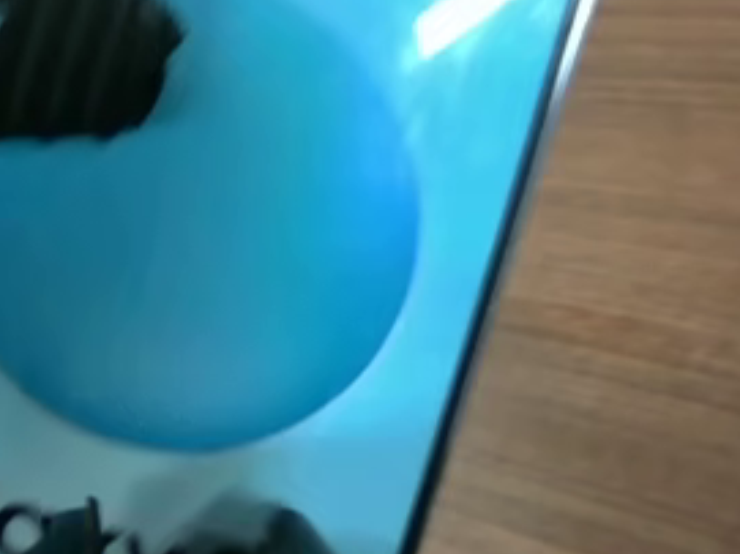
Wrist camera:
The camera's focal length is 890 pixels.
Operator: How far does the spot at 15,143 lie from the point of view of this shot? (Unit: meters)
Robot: 0.088 m
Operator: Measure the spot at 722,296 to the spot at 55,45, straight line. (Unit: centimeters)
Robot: 31.9 cm
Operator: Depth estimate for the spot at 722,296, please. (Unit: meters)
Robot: 0.359 m
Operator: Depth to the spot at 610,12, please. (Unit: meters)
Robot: 0.407 m
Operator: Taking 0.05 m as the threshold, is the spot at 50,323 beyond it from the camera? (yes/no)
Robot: Yes
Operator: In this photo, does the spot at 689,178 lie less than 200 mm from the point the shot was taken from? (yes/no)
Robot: No
